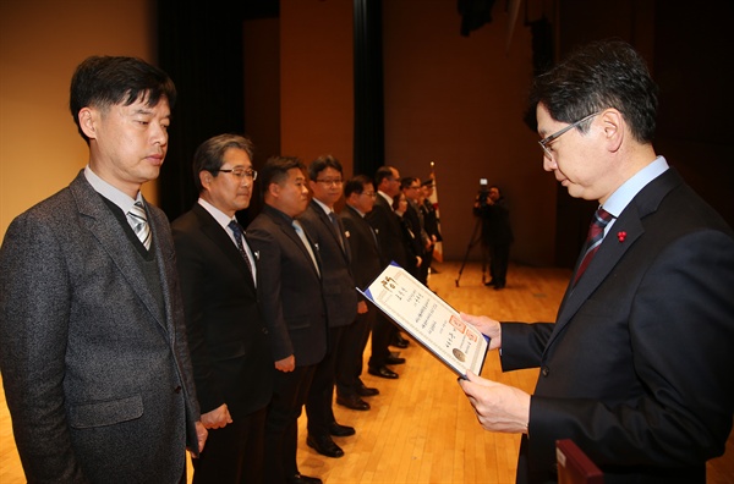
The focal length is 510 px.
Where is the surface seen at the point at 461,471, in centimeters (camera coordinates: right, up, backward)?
(53, -129, -285)

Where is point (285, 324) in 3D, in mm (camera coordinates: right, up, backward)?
(-397, -403, -2484)

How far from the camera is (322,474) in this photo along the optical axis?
2809mm

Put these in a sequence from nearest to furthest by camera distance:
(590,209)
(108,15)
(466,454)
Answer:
(466,454)
(108,15)
(590,209)

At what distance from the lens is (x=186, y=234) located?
1.90 m

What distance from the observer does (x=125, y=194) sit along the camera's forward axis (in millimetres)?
1375

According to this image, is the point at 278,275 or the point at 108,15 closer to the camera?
the point at 278,275

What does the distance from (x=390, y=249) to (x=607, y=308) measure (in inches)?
150

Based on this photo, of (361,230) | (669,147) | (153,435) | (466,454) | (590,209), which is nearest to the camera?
(153,435)

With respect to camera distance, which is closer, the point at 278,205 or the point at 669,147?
the point at 278,205

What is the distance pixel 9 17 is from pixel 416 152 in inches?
335

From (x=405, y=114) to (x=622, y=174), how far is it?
1090 cm

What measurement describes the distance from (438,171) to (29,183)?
8589 millimetres

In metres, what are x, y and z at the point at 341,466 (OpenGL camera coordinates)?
(-0.14, -1.29, -2.92)

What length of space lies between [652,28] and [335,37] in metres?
6.51

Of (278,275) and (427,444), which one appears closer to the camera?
(278,275)

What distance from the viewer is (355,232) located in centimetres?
408

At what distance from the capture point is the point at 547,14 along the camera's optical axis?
10.3 metres

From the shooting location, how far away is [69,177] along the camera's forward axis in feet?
16.0

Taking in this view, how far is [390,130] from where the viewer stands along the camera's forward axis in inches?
461

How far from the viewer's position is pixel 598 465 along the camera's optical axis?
107 centimetres

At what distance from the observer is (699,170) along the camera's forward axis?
19.9 ft

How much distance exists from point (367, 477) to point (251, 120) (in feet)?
30.8
